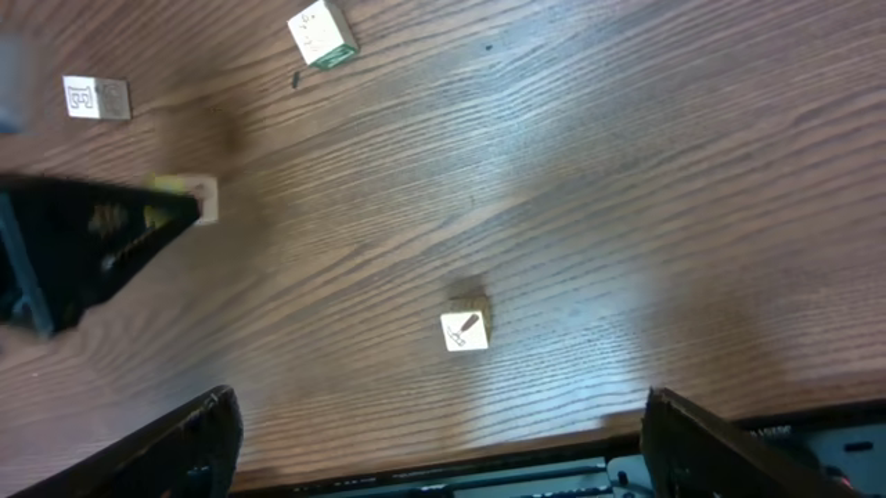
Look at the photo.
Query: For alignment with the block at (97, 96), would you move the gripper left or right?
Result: left
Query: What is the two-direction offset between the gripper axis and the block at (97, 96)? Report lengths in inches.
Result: 10.4 in to the left, 1.4 in up
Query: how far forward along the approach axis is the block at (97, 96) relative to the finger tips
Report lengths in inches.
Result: roughly 11.3 in
